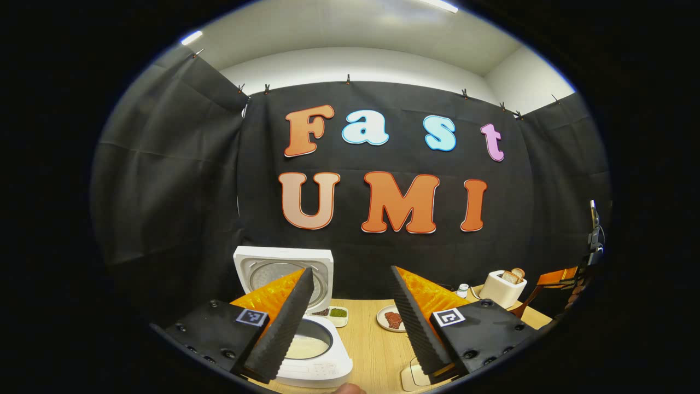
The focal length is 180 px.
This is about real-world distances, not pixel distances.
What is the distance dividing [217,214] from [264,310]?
811 mm

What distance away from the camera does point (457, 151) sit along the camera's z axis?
76.1cm

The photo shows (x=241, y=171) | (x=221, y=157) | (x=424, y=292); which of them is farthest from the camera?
(x=241, y=171)

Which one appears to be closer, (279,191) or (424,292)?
(424,292)

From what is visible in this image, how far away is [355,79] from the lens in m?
0.85

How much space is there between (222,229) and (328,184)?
0.59 meters

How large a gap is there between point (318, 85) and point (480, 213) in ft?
4.05

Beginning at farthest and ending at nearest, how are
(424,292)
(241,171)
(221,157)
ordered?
(241,171)
(221,157)
(424,292)

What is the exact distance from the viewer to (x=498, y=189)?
736 mm

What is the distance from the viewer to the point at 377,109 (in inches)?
31.39

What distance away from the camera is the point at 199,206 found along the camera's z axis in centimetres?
53.5

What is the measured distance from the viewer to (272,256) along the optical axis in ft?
0.98

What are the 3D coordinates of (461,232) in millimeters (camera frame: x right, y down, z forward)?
(575, 198, 753)

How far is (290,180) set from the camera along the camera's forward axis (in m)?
0.80

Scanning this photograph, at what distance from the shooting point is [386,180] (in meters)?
0.77

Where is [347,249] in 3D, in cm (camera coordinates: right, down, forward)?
(-0.9, 26.7, 77.7)

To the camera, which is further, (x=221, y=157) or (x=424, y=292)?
(x=221, y=157)

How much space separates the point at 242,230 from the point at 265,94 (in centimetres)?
93.9

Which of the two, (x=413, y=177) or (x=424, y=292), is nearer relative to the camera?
(x=424, y=292)

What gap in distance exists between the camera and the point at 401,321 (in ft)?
1.60

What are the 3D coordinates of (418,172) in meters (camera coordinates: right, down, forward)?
(0.322, -0.137, 0.769)

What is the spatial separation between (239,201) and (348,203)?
59.0cm

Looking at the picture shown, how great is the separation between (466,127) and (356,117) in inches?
24.98
